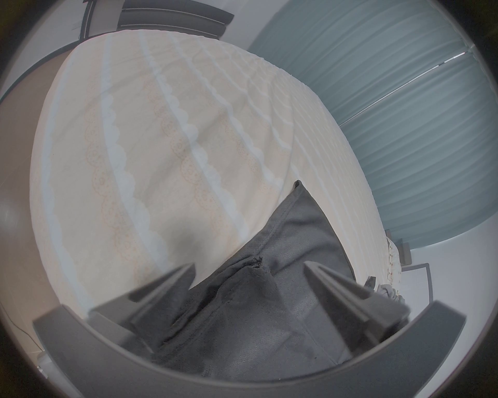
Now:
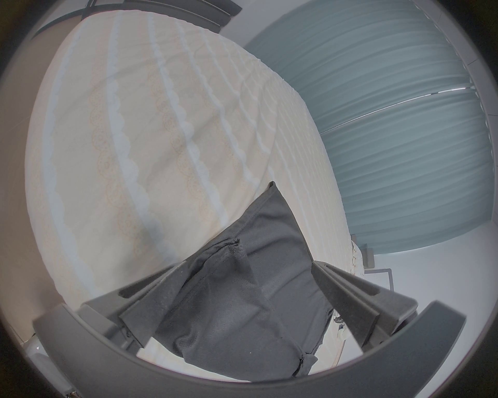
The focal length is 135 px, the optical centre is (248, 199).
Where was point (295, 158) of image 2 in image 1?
[319, 152]
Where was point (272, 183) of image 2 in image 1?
[298, 182]
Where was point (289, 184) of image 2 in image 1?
[317, 181]
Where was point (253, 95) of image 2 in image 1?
[262, 91]
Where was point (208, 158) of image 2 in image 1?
[218, 161]
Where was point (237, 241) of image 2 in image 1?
[259, 259]
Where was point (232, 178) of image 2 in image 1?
[250, 181]
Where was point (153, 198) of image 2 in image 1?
[154, 213]
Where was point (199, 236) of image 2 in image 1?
[213, 255]
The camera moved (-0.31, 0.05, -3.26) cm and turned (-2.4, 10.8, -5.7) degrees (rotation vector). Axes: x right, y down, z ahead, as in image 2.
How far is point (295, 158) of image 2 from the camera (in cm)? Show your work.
In image 1: (319, 152)
Lens distortion: too large to triangulate
Depth by eye ≈ 39.6 cm
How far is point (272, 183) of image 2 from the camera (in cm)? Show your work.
In image 1: (298, 182)
Lens distortion: small
Corrected for the turn = (298, 182) rotated by (2.4, -10.8, 5.7) degrees = (272, 181)
Disparity in y = 181 - 183 = -2 px, too small to triangulate
Depth by eye ≈ 25.2 cm
